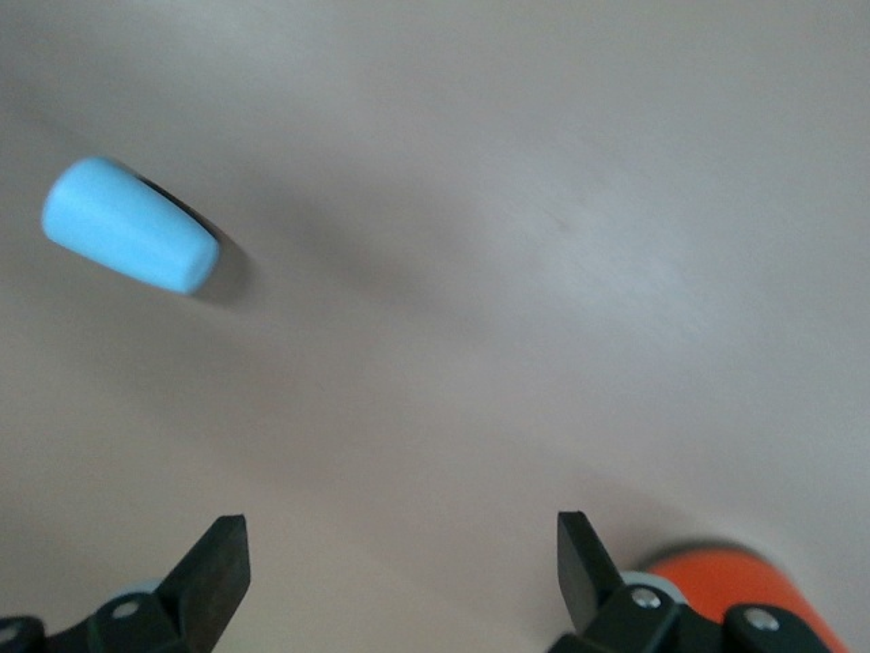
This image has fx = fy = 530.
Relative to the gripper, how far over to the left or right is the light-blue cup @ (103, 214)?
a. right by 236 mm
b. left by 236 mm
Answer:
b
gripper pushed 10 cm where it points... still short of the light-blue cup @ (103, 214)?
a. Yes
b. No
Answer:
a
